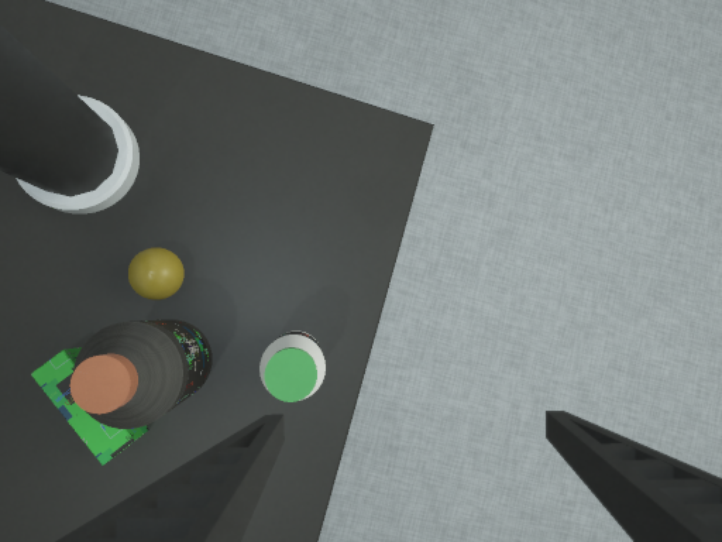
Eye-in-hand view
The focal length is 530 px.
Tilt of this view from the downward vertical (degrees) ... 7
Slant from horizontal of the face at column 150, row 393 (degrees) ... 56
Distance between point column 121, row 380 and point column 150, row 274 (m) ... 0.123
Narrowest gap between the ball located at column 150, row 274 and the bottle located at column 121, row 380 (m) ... 0.015
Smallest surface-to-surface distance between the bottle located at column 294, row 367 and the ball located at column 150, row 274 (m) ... 0.083
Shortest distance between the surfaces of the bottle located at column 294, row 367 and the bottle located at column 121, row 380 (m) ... 0.045
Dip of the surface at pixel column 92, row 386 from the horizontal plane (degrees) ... 0
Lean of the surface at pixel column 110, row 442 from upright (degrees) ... 90
